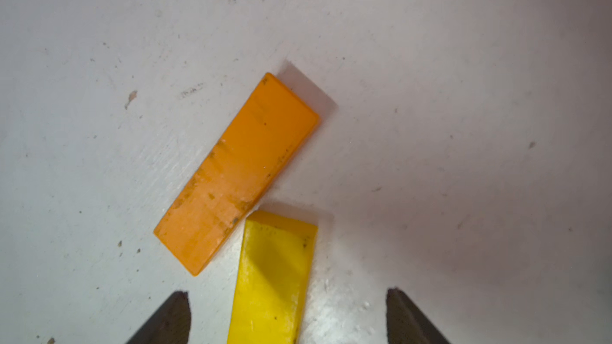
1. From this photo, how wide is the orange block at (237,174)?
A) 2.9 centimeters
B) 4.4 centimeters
A)
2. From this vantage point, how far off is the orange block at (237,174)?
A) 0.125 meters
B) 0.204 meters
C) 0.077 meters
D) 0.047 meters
A)
